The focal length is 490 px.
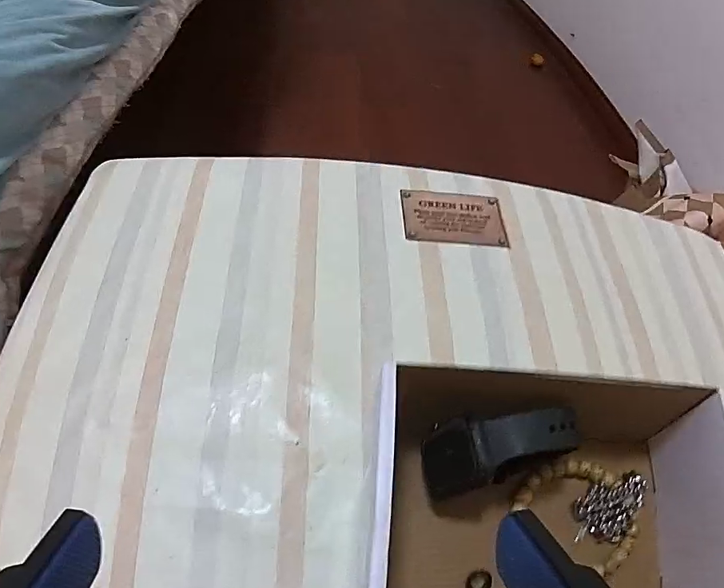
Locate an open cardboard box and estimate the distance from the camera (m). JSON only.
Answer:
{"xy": [384, 509], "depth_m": 0.155}

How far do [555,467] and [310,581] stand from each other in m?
0.138

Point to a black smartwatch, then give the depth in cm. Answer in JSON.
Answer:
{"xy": [491, 447], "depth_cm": 19.4}

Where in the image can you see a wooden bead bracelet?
(546, 478)

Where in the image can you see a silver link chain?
(610,509)

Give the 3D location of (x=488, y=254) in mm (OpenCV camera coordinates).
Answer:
(86, -28, 328)

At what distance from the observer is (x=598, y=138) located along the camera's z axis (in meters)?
1.284

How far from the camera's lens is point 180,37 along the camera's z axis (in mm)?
1494

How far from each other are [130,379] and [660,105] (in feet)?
4.340

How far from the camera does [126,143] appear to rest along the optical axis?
3.604 feet

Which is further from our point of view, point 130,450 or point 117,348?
point 117,348

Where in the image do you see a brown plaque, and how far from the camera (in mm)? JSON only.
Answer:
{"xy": [453, 216], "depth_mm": 346}

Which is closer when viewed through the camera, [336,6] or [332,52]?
[332,52]

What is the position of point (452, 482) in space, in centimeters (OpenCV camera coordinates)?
(4.2, 8.2, 20.3)

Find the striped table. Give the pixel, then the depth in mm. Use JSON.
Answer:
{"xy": [212, 309], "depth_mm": 283}

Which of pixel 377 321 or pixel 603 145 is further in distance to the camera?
pixel 603 145

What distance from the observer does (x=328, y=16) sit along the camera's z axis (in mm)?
1629

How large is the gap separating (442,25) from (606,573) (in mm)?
1871

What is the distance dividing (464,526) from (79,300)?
0.267 meters

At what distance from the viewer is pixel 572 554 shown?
0.211m

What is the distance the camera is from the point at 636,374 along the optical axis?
11.12 inches

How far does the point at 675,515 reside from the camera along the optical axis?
209mm

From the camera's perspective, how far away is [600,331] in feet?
0.980
